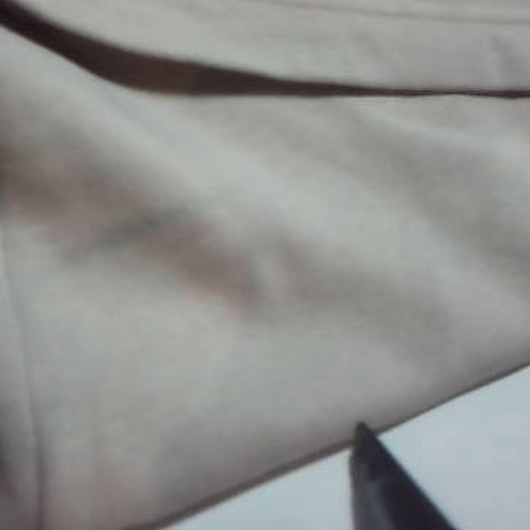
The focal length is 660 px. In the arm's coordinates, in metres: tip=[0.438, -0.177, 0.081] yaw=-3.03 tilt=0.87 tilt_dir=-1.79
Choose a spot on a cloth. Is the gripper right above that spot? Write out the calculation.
Cloth: at (280, 128)
Where the gripper would land: (107, 431)
Error right in the image ~ 0.034 m
Error up in the image ~ 0.065 m
Image right, in the arm's axes = (cos(yaw), sin(yaw)) = (cos(-3.03), sin(-3.03)) = (-0.994, -0.111)
Image up, in the arm's axes = (-sin(yaw), cos(yaw)) = (0.111, -0.994)
Move = error right * image right + error up * image up = 0.034 * (-0.994, -0.111) + 0.065 * (0.111, -0.994) = (-0.027, -0.068) m
Goal = tip + move = (0.438, -0.177) + (-0.027, -0.068) = (0.411, -0.245) m
Length of the move = sqrt((-0.027)**2 + (-0.068)**2) = 0.073 m
Lined up (within 0.02 m)? 0.073 >= 0.02, so no
